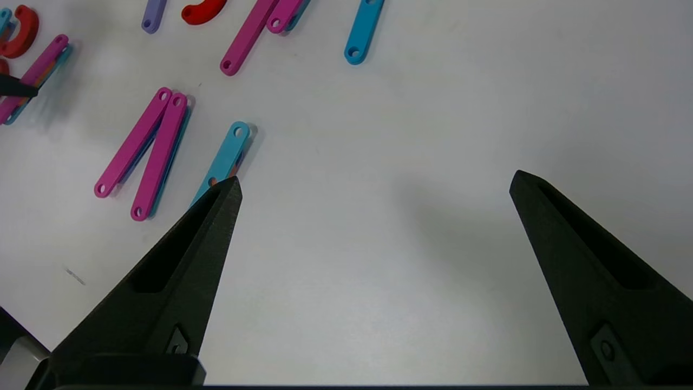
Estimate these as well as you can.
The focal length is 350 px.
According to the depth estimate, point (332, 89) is 30.6 cm from the camera.
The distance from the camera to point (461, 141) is 26.6 cm.
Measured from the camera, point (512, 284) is 23.8 cm away.
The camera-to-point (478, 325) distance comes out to 23.8 cm.
